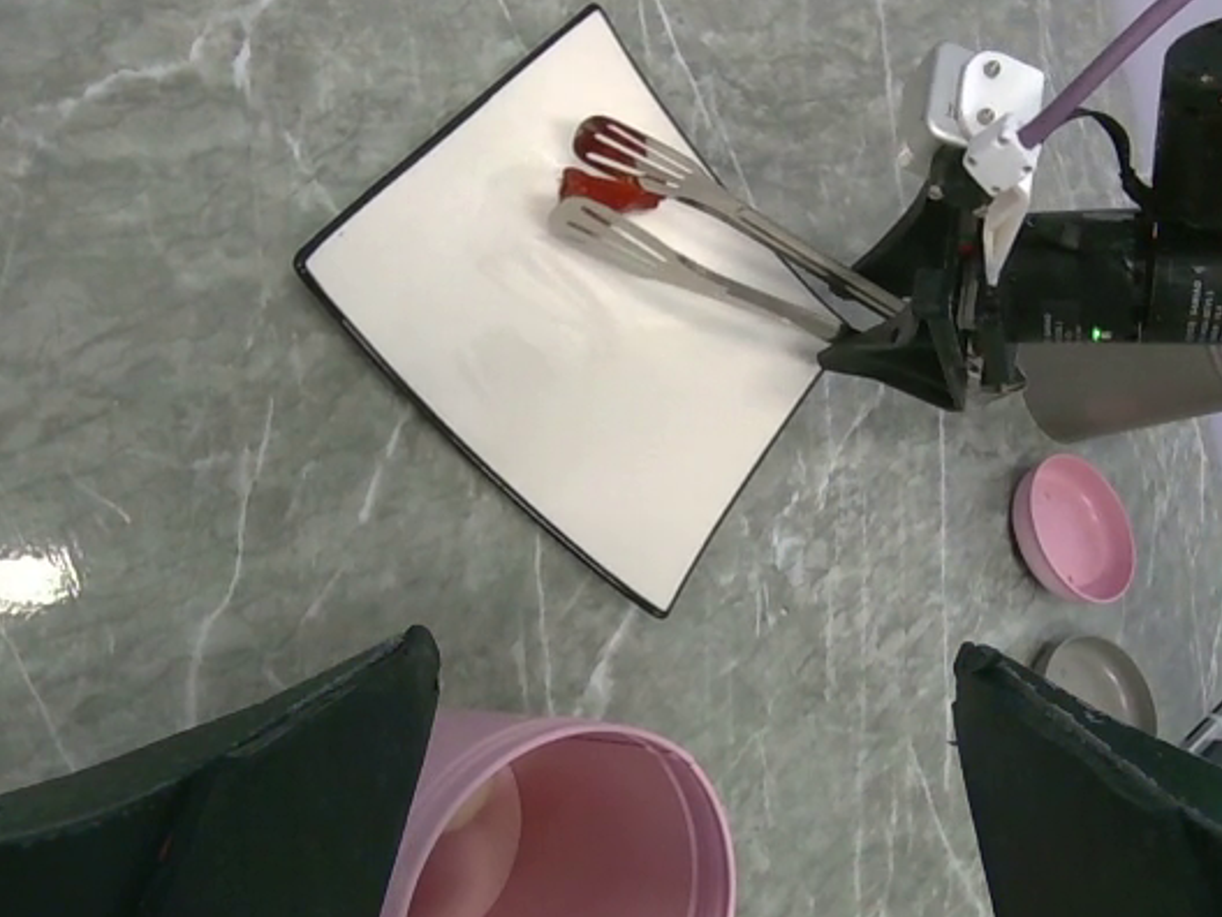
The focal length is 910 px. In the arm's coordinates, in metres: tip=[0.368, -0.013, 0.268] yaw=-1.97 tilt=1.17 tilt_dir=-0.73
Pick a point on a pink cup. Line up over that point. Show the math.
Pink cup: at (558, 906)
Where the gripper would land: (315, 687)
Error right in the image: about 0.082 m
Error up in the image: about -0.081 m
Image right, in the arm's axes = (cos(yaw), sin(yaw)) = (cos(-1.97), sin(-1.97)) = (-0.389, -0.921)
Image up, in the arm's axes = (-sin(yaw), cos(yaw)) = (0.921, -0.389)
Move = error right * image right + error up * image up = 0.082 * (-0.389, -0.921) + (-0.081) * (0.921, -0.389) = (-0.106, -0.044) m
Target = tip + move = (0.368, -0.013) + (-0.106, -0.044) = (0.262, -0.057) m
Length of the move = sqrt((-0.106)^2 + (-0.044)^2) = 0.115 m
Lined up to begin with (within 0.02 m)? 0.115 >= 0.02, so no
